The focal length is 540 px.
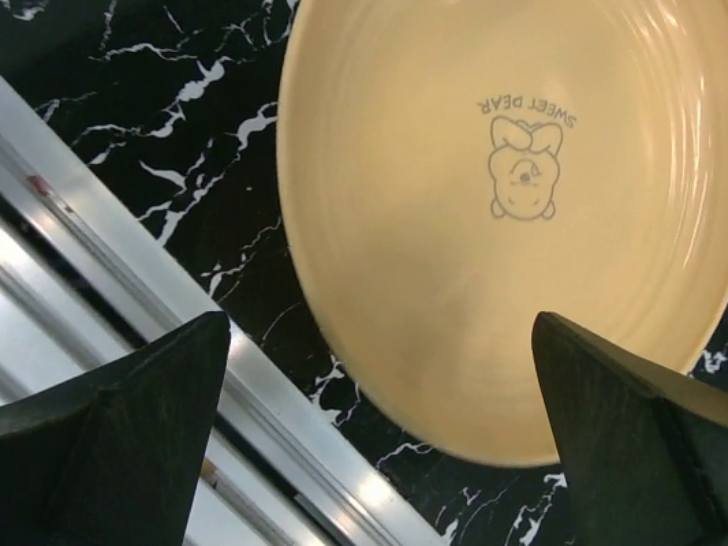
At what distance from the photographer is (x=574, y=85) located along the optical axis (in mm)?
194

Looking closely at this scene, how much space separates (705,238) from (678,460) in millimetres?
167

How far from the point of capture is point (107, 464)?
0.09m

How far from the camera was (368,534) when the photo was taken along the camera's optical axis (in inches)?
11.41

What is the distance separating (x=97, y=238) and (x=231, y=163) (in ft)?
0.24

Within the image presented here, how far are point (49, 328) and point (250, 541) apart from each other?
0.14 metres

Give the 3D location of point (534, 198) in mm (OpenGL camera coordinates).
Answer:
(62, 27, -193)

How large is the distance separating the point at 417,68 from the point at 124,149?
0.537ft

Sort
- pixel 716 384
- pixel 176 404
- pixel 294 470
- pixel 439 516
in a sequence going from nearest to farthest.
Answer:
pixel 176 404 < pixel 294 470 < pixel 439 516 < pixel 716 384

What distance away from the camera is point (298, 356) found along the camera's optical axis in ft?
0.93

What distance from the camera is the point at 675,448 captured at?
0.08 meters

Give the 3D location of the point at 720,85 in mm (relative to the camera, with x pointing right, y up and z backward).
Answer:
(141, 74, -202)

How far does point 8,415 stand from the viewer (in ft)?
0.27

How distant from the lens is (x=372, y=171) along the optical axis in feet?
0.53

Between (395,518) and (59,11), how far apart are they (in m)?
0.31

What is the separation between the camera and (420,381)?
0.554ft

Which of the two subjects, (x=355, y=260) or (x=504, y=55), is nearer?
(x=355, y=260)

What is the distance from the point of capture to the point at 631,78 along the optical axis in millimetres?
202

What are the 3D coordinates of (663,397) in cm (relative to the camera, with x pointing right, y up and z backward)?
(4.9, -2.0, -8.5)

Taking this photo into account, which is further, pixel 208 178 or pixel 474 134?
pixel 208 178

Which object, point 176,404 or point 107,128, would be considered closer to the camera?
point 176,404

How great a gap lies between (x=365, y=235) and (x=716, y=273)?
0.15 m

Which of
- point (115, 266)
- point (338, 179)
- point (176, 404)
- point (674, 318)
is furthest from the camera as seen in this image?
point (115, 266)
